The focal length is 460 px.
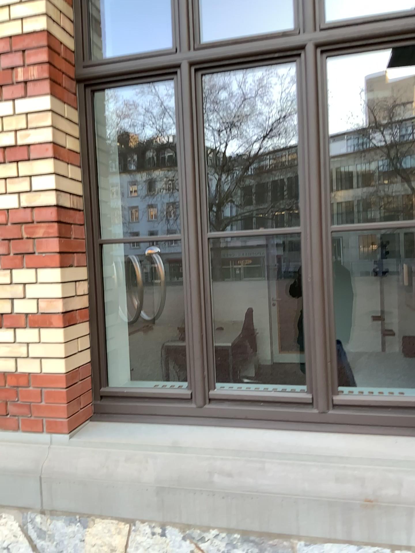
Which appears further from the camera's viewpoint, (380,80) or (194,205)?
(380,80)

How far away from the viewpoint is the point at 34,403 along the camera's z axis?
215cm

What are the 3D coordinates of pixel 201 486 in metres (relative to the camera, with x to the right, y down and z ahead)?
(-0.02, 0.88, 1.87)

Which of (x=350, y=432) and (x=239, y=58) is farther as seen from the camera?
(x=239, y=58)

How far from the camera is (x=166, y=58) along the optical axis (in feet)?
7.09

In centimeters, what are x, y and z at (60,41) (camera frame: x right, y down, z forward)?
(-69, -109, 218)

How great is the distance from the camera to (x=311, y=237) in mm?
2037

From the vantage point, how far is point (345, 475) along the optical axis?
1.76 meters

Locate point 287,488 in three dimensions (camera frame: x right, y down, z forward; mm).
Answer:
(315, 849, 1785)

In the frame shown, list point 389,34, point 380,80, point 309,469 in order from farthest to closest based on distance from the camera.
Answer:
point 380,80 → point 389,34 → point 309,469

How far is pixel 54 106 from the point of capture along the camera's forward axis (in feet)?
6.88

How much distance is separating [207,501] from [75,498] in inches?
23.3

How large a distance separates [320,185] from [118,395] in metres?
1.41

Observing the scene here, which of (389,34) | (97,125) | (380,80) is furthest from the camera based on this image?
(380,80)

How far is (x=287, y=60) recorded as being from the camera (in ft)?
6.78

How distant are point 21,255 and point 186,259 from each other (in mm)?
761

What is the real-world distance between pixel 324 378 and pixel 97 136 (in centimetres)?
172

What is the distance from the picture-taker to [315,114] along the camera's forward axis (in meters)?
2.00

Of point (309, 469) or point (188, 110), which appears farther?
point (188, 110)

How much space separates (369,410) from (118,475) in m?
1.13

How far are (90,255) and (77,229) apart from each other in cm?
22

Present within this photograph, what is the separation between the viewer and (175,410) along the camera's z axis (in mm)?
2221

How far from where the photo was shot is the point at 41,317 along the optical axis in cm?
211
